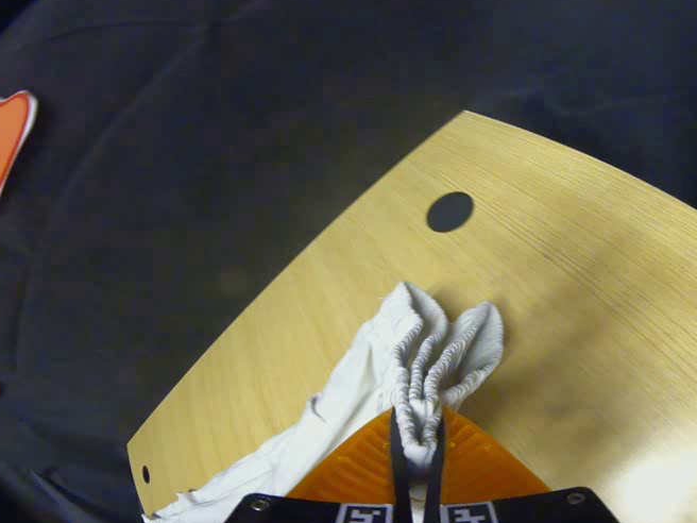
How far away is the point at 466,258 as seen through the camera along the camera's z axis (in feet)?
0.999

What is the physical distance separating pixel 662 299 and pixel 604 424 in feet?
0.363

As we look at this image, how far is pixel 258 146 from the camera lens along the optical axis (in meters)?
0.341

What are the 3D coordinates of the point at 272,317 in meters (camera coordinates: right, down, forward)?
(-0.106, 0.085, 0.454)

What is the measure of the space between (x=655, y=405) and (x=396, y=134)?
437mm

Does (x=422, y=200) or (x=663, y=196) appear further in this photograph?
(x=422, y=200)

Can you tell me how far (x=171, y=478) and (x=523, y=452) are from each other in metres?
0.600

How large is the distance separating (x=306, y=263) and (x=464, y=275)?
9.59 inches

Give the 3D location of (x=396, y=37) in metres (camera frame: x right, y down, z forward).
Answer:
(0.040, -0.288, 0.306)

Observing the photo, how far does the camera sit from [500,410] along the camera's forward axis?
205mm

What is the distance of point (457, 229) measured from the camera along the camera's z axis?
33.5 cm

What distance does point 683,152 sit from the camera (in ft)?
1.130

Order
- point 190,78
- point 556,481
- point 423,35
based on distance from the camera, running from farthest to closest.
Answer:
1. point 423,35
2. point 190,78
3. point 556,481

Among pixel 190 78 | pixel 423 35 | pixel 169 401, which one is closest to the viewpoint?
pixel 190 78

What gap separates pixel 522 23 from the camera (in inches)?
11.86

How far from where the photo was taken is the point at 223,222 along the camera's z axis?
1.274 ft

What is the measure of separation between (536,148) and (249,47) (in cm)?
33.1

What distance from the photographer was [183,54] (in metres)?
0.228

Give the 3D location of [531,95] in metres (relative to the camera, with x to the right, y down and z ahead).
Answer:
(0.258, -0.285, 0.394)

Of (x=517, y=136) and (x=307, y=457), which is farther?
(x=517, y=136)

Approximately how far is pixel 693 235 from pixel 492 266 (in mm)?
185

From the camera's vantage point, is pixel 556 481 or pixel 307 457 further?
pixel 307 457

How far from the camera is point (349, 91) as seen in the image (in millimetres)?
339
